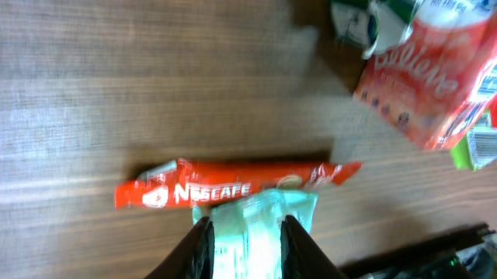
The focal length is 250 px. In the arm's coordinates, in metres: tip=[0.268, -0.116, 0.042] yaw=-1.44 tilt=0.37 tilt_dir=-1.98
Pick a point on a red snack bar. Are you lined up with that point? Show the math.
Red snack bar: at (187, 183)
Spot straight below the gripper: (214, 140)
Error right in the image ≈ -0.019 m
Error up in the image ≈ -0.019 m
Image right, in the arm's axes = (cos(yaw), sin(yaw)) = (cos(-1.44), sin(-1.44)) = (0.130, -0.991)
Image up, in the arm's axes = (-sin(yaw), cos(yaw)) = (0.991, 0.130)
Move = error right × image right + error up × image up = -0.019 × (0.130, -0.991) + (-0.019) × (0.991, 0.130) = (-0.021, 0.016) m
Target = tip + move = (0.268, -0.116) + (-0.021, 0.016) = (0.247, -0.100) m
Length of the move = √((-0.021)² + 0.016²) = 0.026 m
Lined up (within 0.02 m)? 0.026 ≥ 0.02, so no
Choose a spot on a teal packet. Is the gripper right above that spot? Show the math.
Teal packet: at (262, 211)
Spot straight below the gripper: (214, 140)
Error right in the image ≈ 0.023 m
Error up in the image ≈ -0.046 m
Image right, in the arm's axes = (cos(yaw), sin(yaw)) = (cos(-1.44), sin(-1.44)) = (0.130, -0.991)
Image up, in the arm's axes = (-sin(yaw), cos(yaw)) = (0.991, 0.130)
Move = error right × image right + error up × image up = 0.023 × (0.130, -0.991) + (-0.046) × (0.991, 0.130) = (-0.043, -0.029) m
Target = tip + move = (0.268, -0.116) + (-0.043, -0.029) = (0.225, -0.145) m
Length of the move = √((-0.043)² + (-0.029)²) = 0.052 m
Lined up (within 0.02 m)? 0.052 ≥ 0.02, so no
